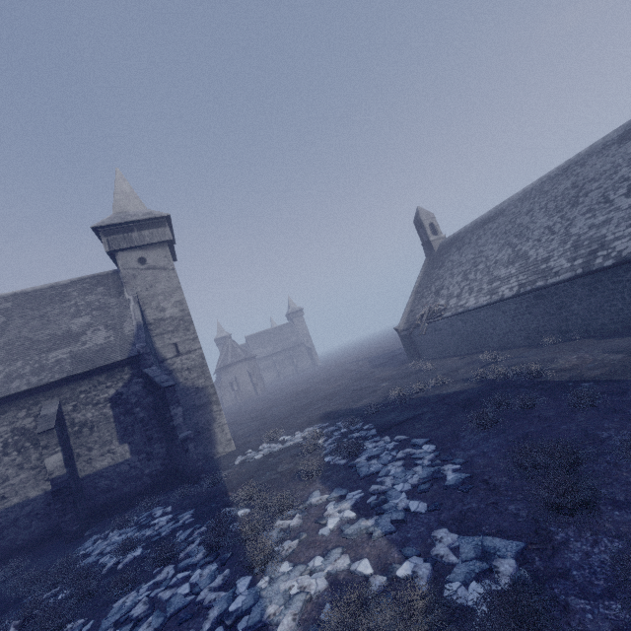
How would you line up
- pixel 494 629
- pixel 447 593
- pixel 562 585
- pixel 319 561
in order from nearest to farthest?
pixel 494 629 < pixel 562 585 < pixel 447 593 < pixel 319 561

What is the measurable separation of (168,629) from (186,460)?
9787 millimetres

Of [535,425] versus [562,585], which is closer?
[562,585]

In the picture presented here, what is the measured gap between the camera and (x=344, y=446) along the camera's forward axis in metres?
11.3

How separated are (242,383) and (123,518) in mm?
46489

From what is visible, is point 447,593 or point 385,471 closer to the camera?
point 447,593

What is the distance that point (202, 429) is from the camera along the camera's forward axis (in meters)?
18.8

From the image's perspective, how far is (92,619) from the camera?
7.11 metres

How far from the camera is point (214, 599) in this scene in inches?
239

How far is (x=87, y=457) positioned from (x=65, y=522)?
2.57m

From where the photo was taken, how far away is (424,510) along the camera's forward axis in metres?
6.45

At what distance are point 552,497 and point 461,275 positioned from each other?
2000 cm

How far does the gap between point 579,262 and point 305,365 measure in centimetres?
6677

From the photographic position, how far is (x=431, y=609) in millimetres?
4074

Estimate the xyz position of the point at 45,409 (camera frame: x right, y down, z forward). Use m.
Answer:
(-12.53, 4.37, 14.66)

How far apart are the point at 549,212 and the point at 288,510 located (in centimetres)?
2029

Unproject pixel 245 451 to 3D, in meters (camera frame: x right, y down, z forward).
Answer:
(-3.97, 7.64, 17.78)

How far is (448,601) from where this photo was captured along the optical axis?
4129 mm

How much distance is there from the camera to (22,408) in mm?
14594

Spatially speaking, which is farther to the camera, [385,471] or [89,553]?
[89,553]

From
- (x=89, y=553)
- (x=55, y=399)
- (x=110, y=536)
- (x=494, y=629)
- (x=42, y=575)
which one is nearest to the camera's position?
(x=494, y=629)

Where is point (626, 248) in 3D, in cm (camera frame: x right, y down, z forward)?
(1259, -269, 1277)

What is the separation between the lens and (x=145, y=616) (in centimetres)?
642
